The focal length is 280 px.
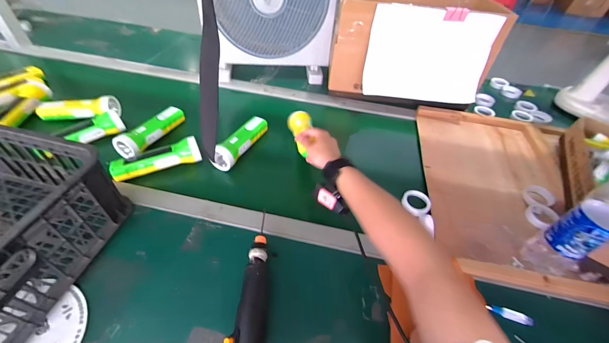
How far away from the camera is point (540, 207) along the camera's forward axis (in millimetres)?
601

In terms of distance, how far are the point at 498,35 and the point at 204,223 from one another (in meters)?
0.80

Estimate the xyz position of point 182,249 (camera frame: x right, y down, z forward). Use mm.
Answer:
(-208, 132, 472)

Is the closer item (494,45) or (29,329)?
(29,329)

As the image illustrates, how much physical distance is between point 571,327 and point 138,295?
2.254 feet

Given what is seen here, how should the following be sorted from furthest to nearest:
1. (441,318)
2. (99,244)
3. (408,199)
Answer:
1. (408,199)
2. (99,244)
3. (441,318)

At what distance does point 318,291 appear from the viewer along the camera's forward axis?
43.4cm

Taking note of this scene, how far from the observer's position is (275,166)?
2.349 ft

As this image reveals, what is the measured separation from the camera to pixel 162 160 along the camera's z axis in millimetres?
579

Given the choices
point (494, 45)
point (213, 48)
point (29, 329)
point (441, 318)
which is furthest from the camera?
point (494, 45)

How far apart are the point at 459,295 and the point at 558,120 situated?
3.057ft

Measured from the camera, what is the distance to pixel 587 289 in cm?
45.0

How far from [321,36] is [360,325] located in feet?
2.49

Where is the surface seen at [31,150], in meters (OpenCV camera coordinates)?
(-0.470, -0.036, 0.477)

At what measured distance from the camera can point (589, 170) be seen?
55.6 cm

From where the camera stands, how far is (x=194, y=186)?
60.5cm

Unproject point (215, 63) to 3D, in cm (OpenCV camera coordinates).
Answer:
(-7.7, -9.4, 24.2)

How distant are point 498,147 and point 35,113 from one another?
46.57 inches

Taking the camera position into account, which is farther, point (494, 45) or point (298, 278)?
point (494, 45)

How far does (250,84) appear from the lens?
855 millimetres

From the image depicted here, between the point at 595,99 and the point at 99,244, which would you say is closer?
the point at 99,244

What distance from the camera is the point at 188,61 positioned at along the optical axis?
46.68 inches

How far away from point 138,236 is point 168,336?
0.17 metres
